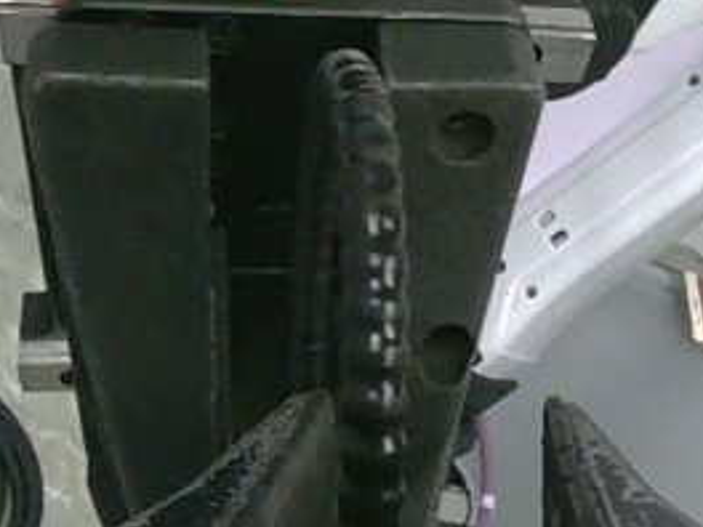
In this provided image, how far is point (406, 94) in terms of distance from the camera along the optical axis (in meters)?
0.141

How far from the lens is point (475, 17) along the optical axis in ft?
0.488

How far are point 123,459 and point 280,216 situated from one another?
0.041 m

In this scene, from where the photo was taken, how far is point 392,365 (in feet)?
0.373

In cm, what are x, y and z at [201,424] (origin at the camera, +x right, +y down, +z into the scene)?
(-2.0, 2.2, 16.3)

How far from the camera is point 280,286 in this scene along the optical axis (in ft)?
0.525

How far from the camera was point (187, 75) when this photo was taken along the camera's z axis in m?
0.138

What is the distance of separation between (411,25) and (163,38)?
3.1 centimetres

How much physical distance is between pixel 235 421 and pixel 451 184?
0.047 m

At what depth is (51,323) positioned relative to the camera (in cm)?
21.1

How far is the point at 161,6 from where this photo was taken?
14.3cm

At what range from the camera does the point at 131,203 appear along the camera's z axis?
0.480ft

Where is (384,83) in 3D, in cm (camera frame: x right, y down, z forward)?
(0.4, -2.2, 13.9)

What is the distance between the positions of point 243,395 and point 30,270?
0.480 meters

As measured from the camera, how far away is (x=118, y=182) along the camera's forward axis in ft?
0.474

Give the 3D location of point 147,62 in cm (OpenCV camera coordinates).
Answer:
(-2.3, -2.4, 13.9)
